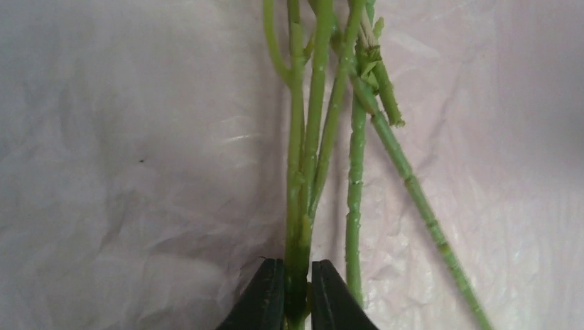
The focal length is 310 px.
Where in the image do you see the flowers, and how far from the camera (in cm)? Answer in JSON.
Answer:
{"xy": [297, 180], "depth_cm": 9.6}

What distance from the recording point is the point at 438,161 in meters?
0.129

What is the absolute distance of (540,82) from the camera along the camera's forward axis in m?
0.166

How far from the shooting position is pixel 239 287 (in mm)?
92

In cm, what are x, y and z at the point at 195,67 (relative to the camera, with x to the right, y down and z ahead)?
(-2.6, -2.6, 8.3)

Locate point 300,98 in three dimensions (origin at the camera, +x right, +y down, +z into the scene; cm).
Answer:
(0.2, -2.1, 9.5)

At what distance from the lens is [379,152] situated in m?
0.114

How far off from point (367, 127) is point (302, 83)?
3.1cm

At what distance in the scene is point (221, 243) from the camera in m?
0.089

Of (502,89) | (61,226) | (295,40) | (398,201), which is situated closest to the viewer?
(61,226)

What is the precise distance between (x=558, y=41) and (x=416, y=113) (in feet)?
0.409

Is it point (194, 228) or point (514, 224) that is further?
point (514, 224)

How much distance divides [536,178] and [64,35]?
0.215 meters

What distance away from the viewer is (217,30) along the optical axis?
8.5cm

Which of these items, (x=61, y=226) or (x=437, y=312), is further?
(x=437, y=312)

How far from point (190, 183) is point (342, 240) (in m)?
0.056

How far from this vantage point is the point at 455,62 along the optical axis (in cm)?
13.0

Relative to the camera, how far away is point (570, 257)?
194 millimetres
